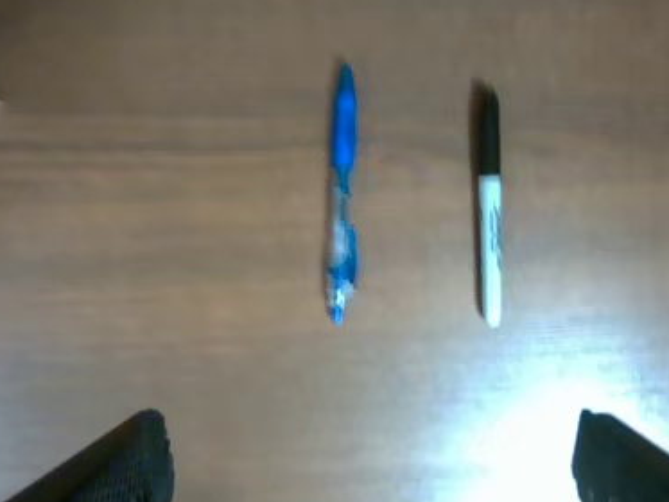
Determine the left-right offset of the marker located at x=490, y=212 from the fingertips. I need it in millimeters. The side-to-side move that centers the gripper on the marker located at x=490, y=212 is 63mm to the right.
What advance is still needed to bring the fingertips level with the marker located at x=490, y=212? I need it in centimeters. The marker located at x=490, y=212 lies ahead of the gripper tips, along the gripper axis, by 23.6cm.
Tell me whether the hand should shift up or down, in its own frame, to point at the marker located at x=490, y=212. To aim directly at the marker located at x=490, y=212, the end effector must shift, in its own frame, down.
